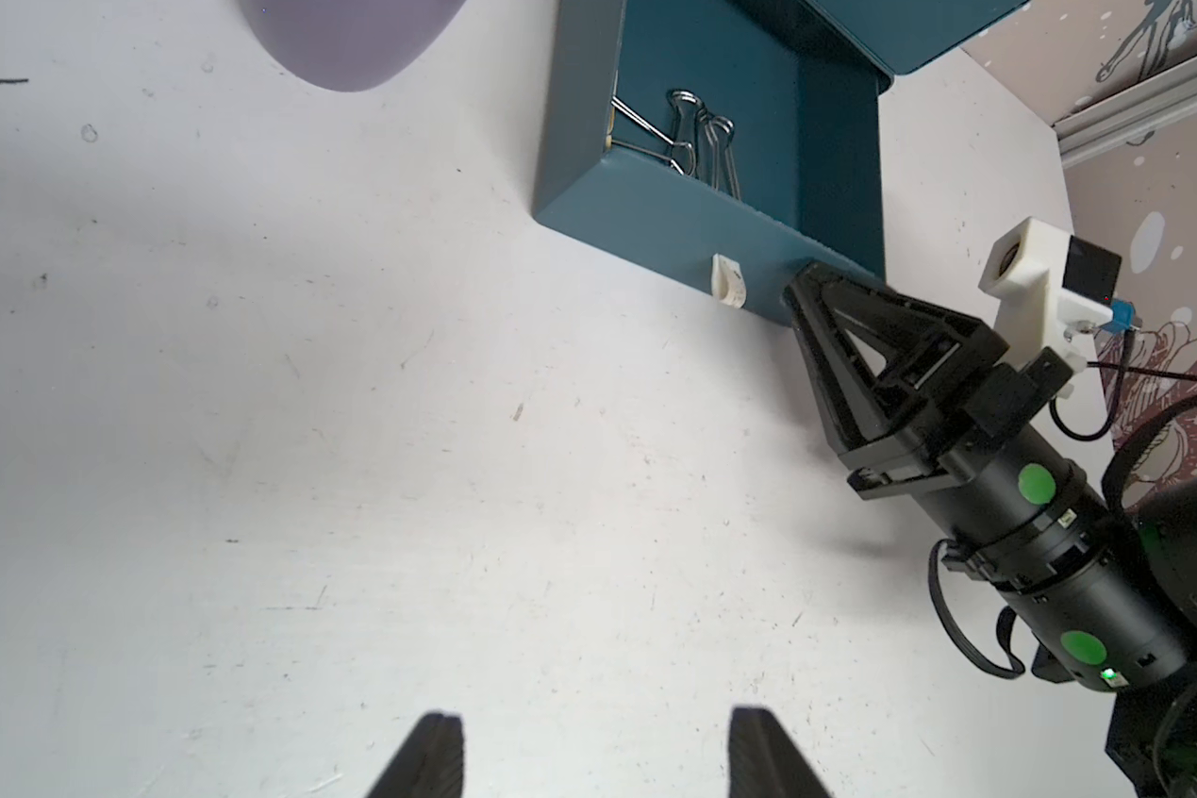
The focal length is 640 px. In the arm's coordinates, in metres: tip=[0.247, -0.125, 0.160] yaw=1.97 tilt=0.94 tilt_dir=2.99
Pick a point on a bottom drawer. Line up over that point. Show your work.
Bottom drawer: at (651, 26)
Going straight down, the gripper lands at: (340, 647)
Gap right in the image ≈ 0.137 m
Gap up in the image ≈ 0.304 m
Image right, in the arm's axes = (cos(yaw), sin(yaw)) = (cos(1.97), sin(1.97)) = (-0.389, 0.921)
Image up, in the arm's axes = (-sin(yaw), cos(yaw)) = (-0.921, -0.389)
Move = gap right × image right + gap up × image up = 0.137 × (-0.389, 0.921) + 0.304 × (-0.921, -0.389) = (-0.333, 0.008) m
Target = tip + move = (0.247, -0.125) + (-0.333, 0.008) = (-0.086, -0.117) m
Length of the move = √((-0.333)² + 0.008²) = 0.333 m
Lined up before the move (within 0.02 m)? 0.333 ≥ 0.02, so no
